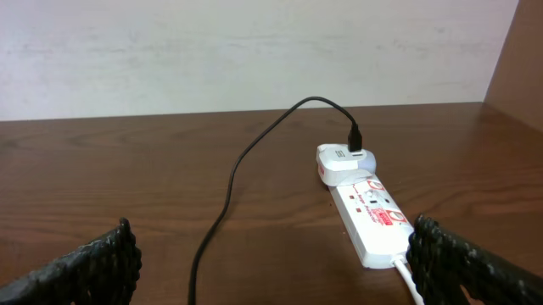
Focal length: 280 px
i need the depth for the point at 156,42
=> 53.3 cm.
Where along the depth axis is the oblong socket seen at 368,215, counting from the camera?
=> 30.0 cm.
Now find how far the oblong socket seen at 368,215 is from the point at 243,136.
=> 28.1 cm.
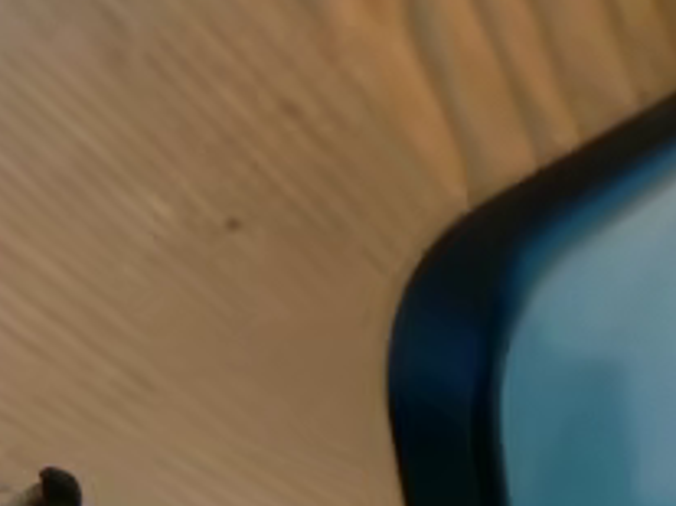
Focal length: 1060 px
i need the depth for the point at 73,93
=> 23.2 cm.
Where along the depth axis is the point at 380,324, counting from the camera?
=> 29.2 cm.
Now find how far the point at 360,174 is from the point at 204,334.
=> 5.6 cm.
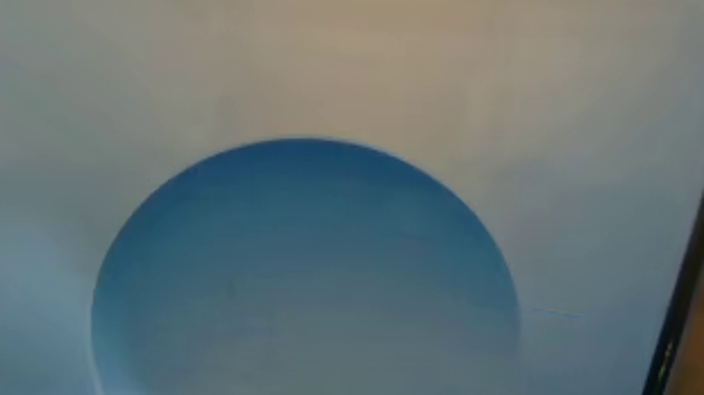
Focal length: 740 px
i need the depth for the phone seen at 319,212
=> 7.0 cm.
Where along the depth axis is the point at 639,19, counting from the camera?
=> 6.6 cm.
Now find how far the phone seen at 319,212 is from the point at 185,37.
=> 2.0 cm.
